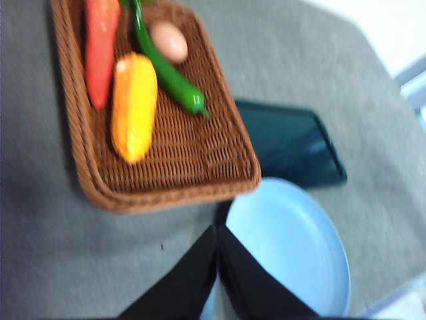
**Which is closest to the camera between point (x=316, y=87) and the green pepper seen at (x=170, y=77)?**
The green pepper seen at (x=170, y=77).

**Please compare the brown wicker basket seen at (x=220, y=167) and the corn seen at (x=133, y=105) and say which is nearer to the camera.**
The corn.

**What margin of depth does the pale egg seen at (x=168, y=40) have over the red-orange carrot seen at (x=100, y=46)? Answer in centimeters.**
Approx. 7.1 cm.

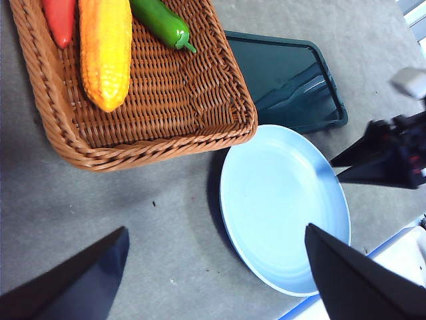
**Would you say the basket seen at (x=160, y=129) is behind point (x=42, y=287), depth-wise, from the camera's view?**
Yes.

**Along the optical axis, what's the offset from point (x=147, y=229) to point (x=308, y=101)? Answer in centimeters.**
Approx. 20.4 cm.

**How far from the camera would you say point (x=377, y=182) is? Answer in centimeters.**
Approx. 36.7 cm.

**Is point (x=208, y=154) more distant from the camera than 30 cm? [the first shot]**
Yes.

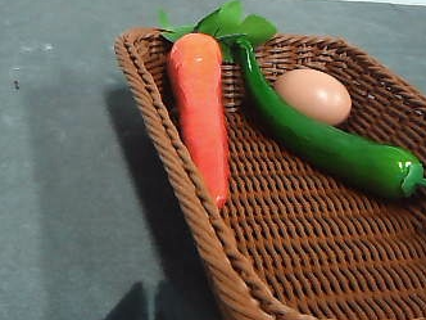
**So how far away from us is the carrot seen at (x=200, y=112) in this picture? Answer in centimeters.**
Approx. 36.3 cm.

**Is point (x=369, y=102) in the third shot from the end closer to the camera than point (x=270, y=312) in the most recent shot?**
No.

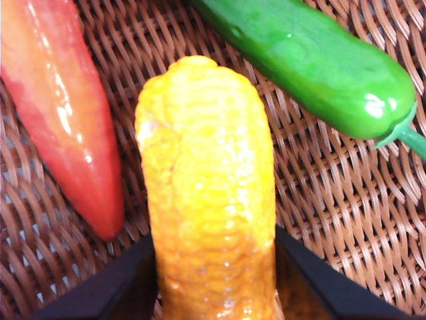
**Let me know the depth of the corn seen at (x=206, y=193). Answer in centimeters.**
Approx. 8.4 cm.

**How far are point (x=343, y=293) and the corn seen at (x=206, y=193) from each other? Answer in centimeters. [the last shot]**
Approx. 4.2 cm.

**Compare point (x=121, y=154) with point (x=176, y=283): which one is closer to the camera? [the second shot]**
Point (x=121, y=154).

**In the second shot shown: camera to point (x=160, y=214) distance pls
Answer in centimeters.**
Approx. 29.3 cm.

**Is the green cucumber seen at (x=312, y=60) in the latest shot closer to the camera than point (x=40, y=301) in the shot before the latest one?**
Yes.

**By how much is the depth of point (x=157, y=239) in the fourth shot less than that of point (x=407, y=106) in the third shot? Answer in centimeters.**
31.4 cm.

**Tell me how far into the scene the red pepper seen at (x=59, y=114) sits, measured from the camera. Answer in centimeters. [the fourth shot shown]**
Approx. 10.9 cm.

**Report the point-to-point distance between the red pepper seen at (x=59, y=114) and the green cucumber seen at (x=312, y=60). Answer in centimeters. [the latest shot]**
Approx. 9.3 cm.

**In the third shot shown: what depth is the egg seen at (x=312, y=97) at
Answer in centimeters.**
Approx. 42.6 cm.

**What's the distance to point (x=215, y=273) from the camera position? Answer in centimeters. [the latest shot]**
Approx. 8.6 cm.

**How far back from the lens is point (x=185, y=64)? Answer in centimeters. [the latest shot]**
Approx. 9.2 cm.

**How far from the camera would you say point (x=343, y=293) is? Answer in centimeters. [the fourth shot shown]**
Approx. 7.4 cm.

